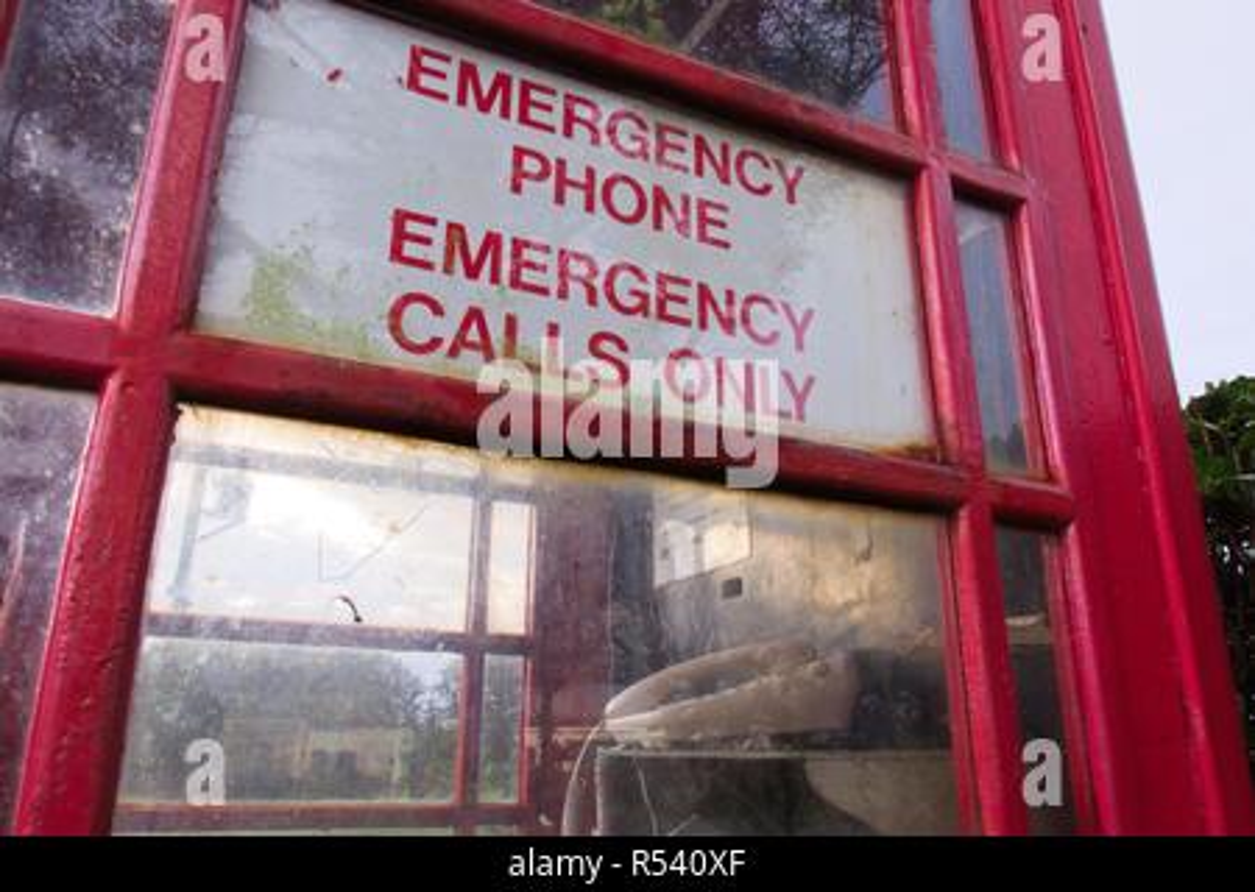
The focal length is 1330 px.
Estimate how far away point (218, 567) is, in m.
0.599
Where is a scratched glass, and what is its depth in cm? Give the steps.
Position in the image: (578, 659)
Opposite edges: (151, 625), (938, 675)
Size in the image = sqrt((938 - 151)**2 + (675 - 625)**2) = 789 px
Real size ~ 40.0 cm
Distance from the camera = focal length * real size / size in the image = 1330 * 40.0 / 789 = 67.4 cm
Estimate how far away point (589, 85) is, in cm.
76.3
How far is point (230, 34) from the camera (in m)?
0.663
